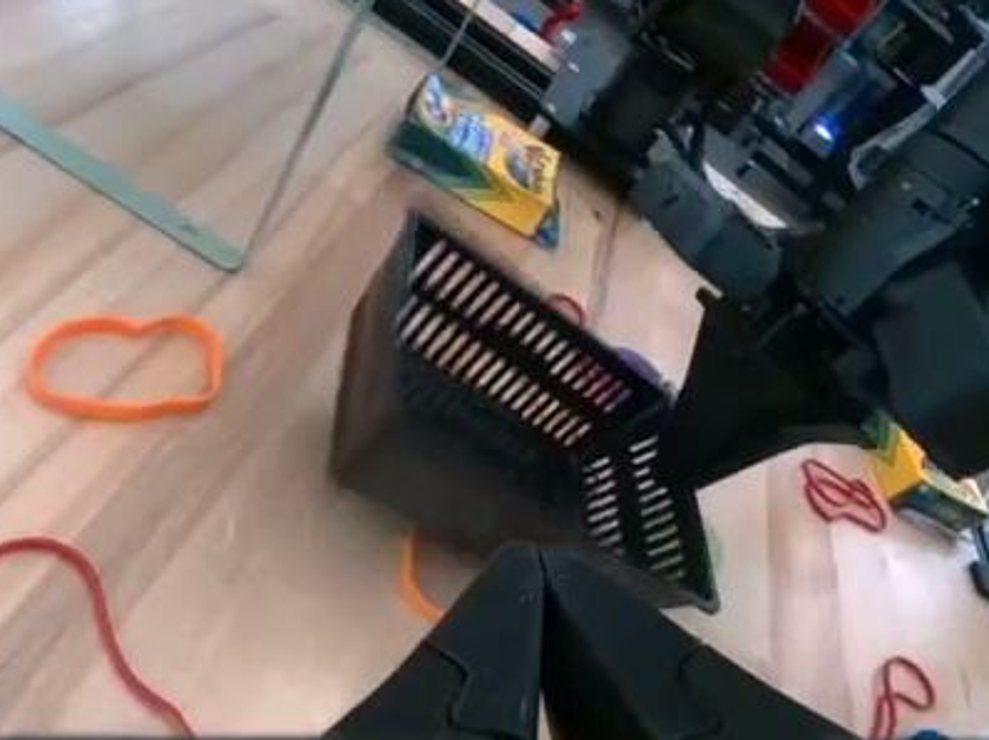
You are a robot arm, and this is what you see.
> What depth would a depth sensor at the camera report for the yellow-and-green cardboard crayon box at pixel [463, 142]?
It's roughly 18.2 in from the lens.
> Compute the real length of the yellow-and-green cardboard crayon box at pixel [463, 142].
I'd put the yellow-and-green cardboard crayon box at pixel [463, 142] at 4.0 in.
